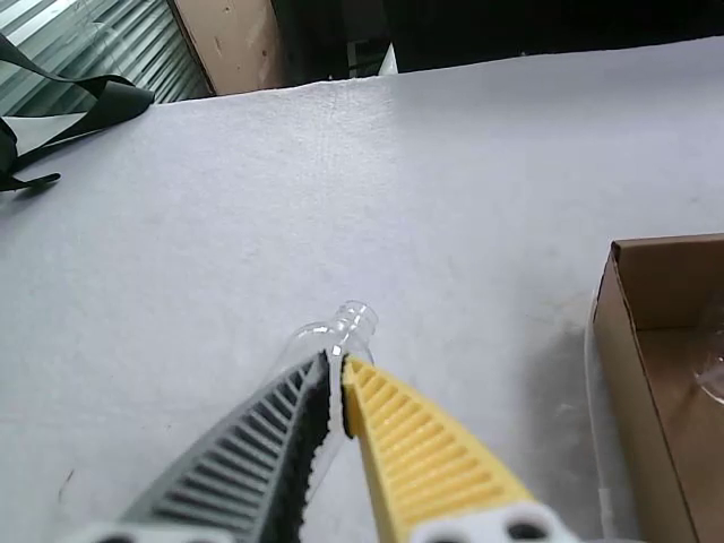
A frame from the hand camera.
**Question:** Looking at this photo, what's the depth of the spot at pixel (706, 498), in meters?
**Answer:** The estimated depth of the spot at pixel (706, 498) from the camera is 0.180m.

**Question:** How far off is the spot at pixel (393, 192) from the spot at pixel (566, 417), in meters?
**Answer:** A straight line from the spot at pixel (566, 417) to the spot at pixel (393, 192) would be 0.178m long.

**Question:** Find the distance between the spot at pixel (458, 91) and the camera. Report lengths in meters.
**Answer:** The camera sees the spot at pixel (458, 91) at a depth of 0.409m.

